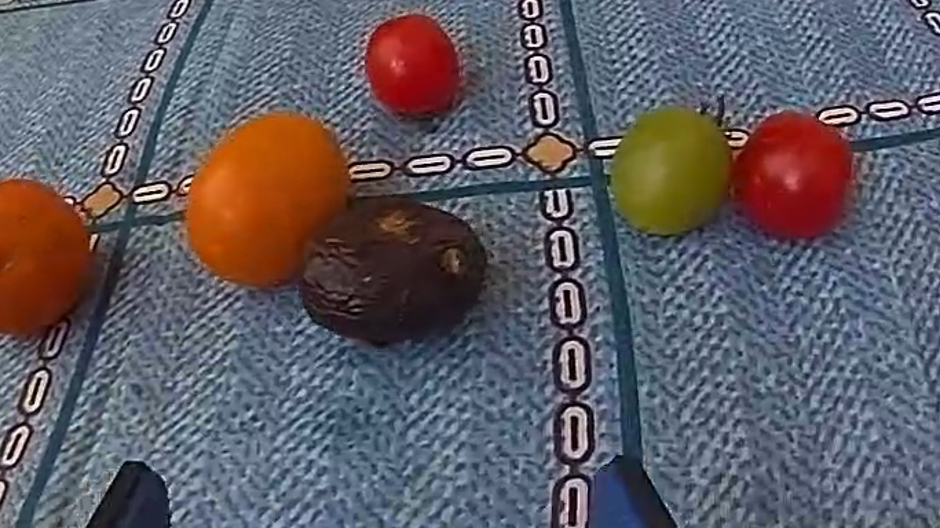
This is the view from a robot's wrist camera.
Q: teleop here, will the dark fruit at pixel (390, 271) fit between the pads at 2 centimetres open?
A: no
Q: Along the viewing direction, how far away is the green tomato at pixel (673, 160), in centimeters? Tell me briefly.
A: Somewhere near 17.6 centimetres.
